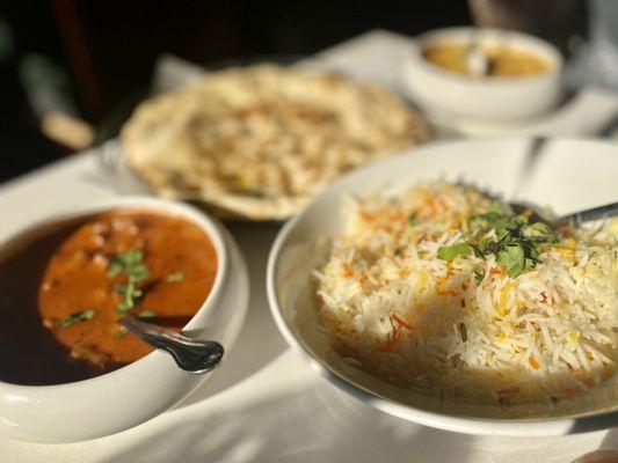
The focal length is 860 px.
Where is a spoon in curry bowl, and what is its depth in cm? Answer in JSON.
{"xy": [177, 345], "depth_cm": 46.1}
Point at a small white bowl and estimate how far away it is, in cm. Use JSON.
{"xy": [481, 89], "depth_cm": 68.4}
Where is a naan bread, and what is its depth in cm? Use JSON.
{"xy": [263, 137], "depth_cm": 66.6}
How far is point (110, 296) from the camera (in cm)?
50.8
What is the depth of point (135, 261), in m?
0.529
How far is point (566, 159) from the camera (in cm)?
57.3
